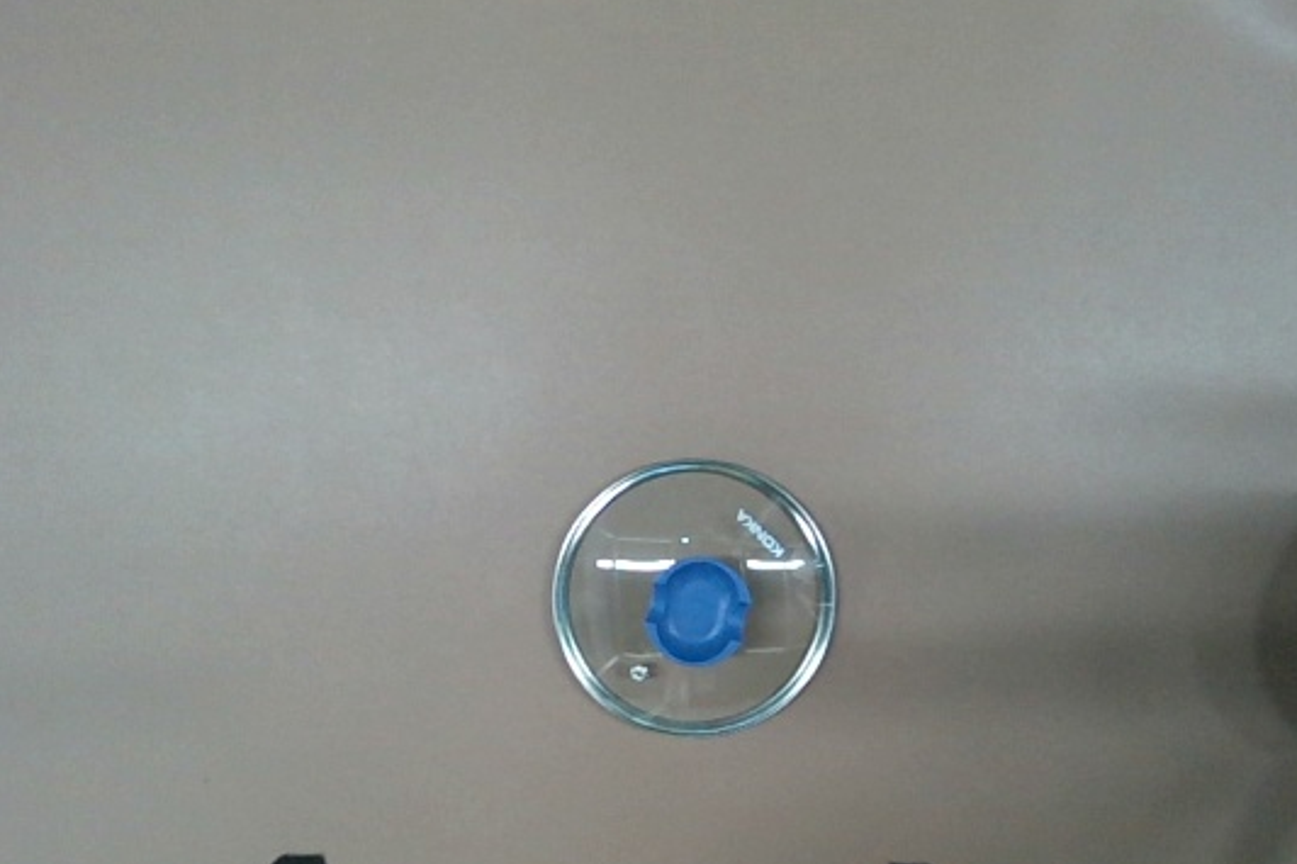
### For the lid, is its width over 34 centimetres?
nope

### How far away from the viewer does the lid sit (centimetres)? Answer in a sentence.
The lid appears at a camera distance of 53.5 centimetres.

